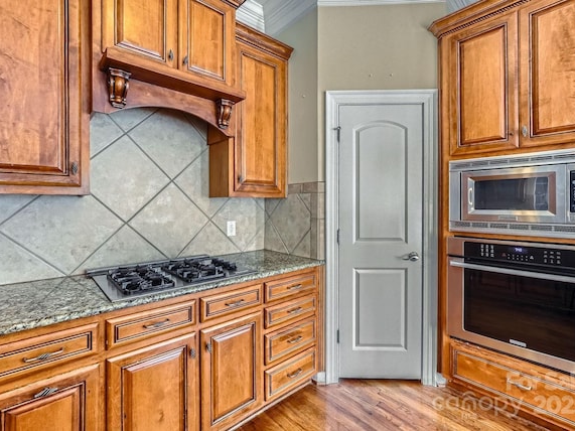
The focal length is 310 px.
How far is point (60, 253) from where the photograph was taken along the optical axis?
1.73 meters

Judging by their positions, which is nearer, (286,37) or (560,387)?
(560,387)

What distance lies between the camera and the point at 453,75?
2.15 m

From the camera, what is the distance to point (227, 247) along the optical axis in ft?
8.23

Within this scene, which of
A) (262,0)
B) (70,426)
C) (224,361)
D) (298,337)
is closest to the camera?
(70,426)

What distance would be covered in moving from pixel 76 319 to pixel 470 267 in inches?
85.9

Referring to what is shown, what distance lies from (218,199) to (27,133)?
1.26 metres

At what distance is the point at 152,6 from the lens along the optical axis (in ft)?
5.37

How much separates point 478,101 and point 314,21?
4.23 feet

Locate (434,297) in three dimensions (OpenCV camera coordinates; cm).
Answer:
(106, 59, 228)

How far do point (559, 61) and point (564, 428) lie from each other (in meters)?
2.04

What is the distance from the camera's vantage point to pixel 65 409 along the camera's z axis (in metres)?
1.20

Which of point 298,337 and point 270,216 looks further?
point 270,216

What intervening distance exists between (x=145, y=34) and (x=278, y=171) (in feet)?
3.98

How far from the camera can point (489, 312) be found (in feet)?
6.56

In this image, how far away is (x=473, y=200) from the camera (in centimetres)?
205

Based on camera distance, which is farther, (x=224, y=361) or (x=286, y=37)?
(x=286, y=37)

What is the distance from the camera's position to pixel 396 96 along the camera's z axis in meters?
2.26

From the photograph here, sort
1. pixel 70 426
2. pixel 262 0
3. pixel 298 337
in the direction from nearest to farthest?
pixel 70 426 → pixel 298 337 → pixel 262 0

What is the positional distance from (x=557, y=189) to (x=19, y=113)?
8.69 ft

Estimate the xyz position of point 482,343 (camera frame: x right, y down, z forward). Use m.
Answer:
(1.26, 0.83, 2.02)

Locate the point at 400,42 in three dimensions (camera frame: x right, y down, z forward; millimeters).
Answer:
(817, -1250, 2280)

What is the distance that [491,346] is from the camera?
1.99m
